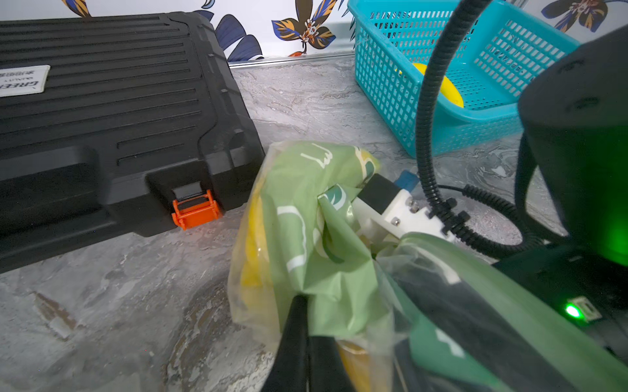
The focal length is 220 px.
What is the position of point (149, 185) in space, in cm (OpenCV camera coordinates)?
(-12.2, 0.0, 16.7)

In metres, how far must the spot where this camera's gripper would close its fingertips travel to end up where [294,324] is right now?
0.020

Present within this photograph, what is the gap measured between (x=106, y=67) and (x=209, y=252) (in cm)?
20.0

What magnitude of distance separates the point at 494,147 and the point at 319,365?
0.433 metres

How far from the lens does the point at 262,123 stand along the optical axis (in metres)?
0.313

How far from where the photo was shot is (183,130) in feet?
0.621

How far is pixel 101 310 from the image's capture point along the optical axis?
179 mm

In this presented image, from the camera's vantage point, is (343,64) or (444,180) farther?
(343,64)

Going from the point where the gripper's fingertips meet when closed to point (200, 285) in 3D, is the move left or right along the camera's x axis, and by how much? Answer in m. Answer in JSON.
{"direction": "left", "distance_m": 0.098}

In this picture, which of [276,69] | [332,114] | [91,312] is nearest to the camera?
[91,312]

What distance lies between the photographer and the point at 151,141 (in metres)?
0.179

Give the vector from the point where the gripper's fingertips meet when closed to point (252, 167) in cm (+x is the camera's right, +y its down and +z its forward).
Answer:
(-5.0, -6.5, 9.7)

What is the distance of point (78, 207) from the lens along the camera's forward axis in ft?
0.604

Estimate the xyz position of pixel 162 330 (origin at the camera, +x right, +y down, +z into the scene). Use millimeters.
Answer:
(-119, 110, 177)

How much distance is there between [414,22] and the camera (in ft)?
1.262

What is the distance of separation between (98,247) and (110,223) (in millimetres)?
62

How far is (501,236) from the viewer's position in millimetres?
265

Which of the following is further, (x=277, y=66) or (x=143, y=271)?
(x=277, y=66)

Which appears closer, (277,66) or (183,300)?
(183,300)

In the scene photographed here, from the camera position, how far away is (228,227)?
228mm

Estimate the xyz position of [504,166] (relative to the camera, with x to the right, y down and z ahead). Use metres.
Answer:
(0.298, -0.027, 0.335)

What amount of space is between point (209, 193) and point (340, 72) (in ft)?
1.077

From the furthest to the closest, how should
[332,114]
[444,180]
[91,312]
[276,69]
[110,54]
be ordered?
[276,69] > [332,114] > [444,180] > [110,54] > [91,312]

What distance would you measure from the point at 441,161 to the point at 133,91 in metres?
0.381

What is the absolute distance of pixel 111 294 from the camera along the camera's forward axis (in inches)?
7.31

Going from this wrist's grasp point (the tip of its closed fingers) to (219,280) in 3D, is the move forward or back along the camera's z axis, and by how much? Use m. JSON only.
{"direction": "forward", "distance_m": 0.106}

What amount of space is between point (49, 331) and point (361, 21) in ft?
1.402
